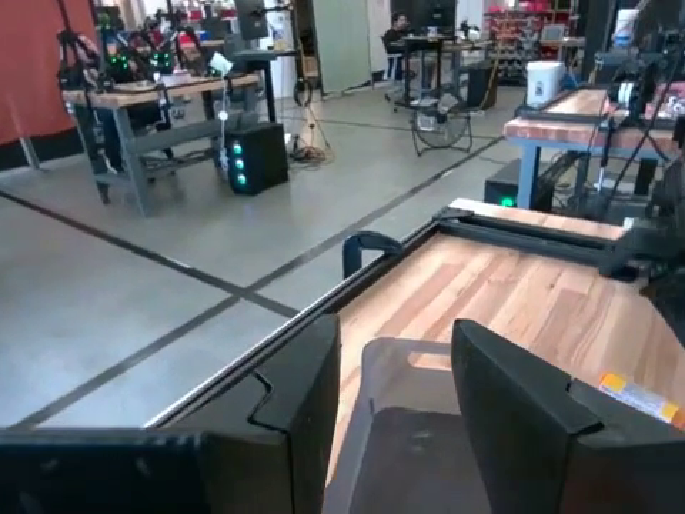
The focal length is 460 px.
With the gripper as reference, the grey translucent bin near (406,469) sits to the right.
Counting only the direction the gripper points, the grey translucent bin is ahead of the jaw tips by 222 mm.
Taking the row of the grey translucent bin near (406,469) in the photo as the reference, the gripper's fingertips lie above it.
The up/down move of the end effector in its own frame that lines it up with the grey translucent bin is 255 mm down.
